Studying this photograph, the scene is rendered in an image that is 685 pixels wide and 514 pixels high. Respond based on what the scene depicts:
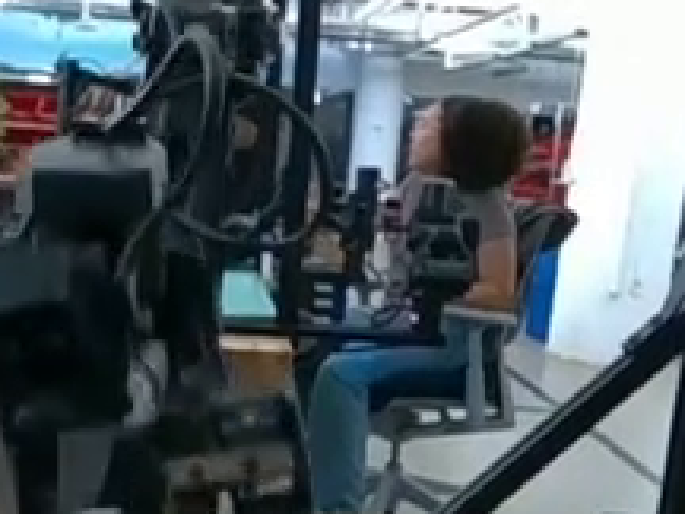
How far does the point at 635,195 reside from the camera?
15.903ft

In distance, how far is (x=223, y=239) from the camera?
44.7 centimetres

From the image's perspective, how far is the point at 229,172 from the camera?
0.464 meters

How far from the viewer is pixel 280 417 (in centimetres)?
40.2

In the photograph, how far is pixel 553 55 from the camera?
215.76 inches

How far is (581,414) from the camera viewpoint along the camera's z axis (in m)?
0.697
